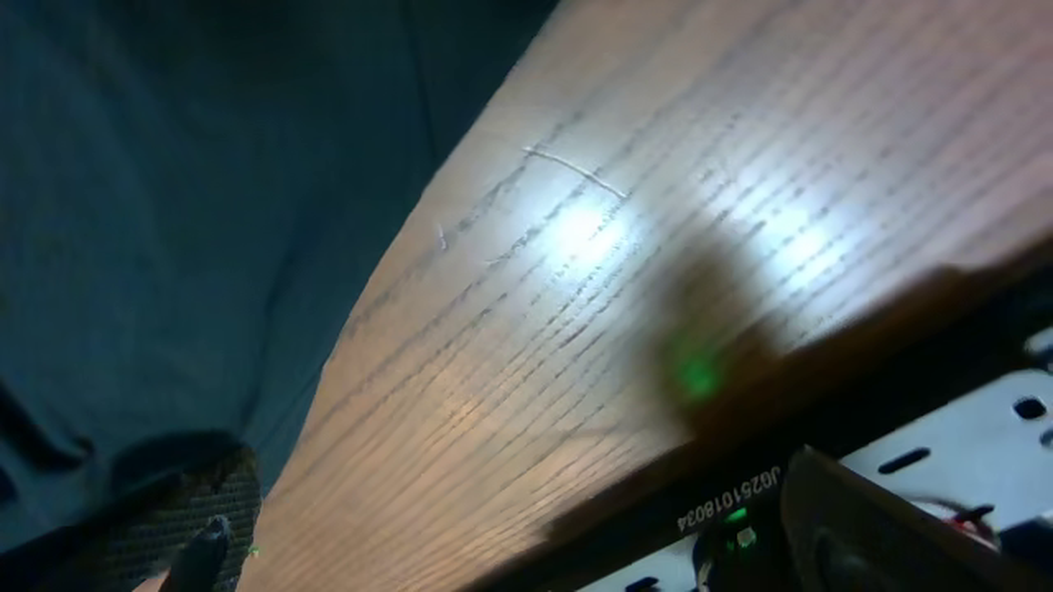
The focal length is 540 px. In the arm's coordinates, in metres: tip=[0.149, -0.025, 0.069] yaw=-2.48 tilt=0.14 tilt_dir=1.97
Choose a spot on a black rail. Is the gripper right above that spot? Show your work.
Black rail: at (856, 431)
Where the gripper would land: (533, 256)
Offset right in the image ≈ 0.104 m
Offset up in the image ≈ -0.048 m
Image right, in the arm's axes = (cos(yaw), sin(yaw)) = (cos(-2.48), sin(-2.48)) = (-0.789, -0.614)
Image up, in the arm's axes = (-sin(yaw), cos(yaw)) = (0.614, -0.789)
Move = offset right × image right + offset up × image up = 0.104 × (-0.789, -0.614) + (-0.048) × (0.614, -0.789) = (-0.112, -0.026) m
Target = tip + move = (0.149, -0.025) + (-0.112, -0.026) = (0.037, -0.051) m
Length of the move = √((-0.112)² + (-0.026)²) = 0.115 m
Lined up (within 0.02 m)? 0.115 ≥ 0.02, so no
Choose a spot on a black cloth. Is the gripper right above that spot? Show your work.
Black cloth: at (181, 214)
Where the gripper would land: (533, 256)
Offset right in the image ≈ -0.111 m
Offset up in the image ≈ 0.010 m
Image right, in the arm's axes = (cos(yaw), sin(yaw)) = (cos(-2.48), sin(-2.48)) = (-0.789, -0.614)
Image up, in the arm's axes = (-sin(yaw), cos(yaw)) = (0.614, -0.789)
Move = offset right × image right + offset up × image up = -0.111 × (-0.789, -0.614) + 0.010 × (0.614, -0.789) = (0.094, 0.060) m
Target = tip + move = (0.149, -0.025) + (0.094, 0.060) = (0.243, 0.035) m
Length of the move = √(0.094² + 0.060²) = 0.112 m
Lined up (within 0.02 m)? 0.112 ≥ 0.02, so no
